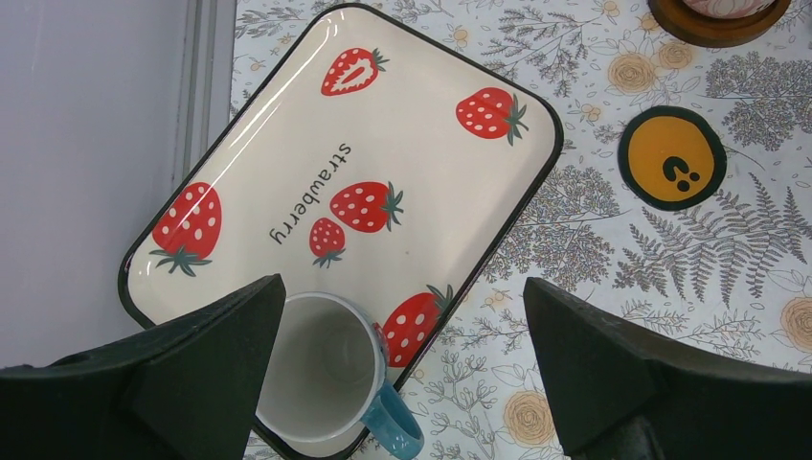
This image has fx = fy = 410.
The orange coaster at <672, 158> sits 301 mm from the gripper's fingertips.
To line up with the white mug at <328, 390>, the gripper must shift left.
Depth-wise, along the approach, the white mug at <328, 390> lies in front of the fingers by 21 mm.
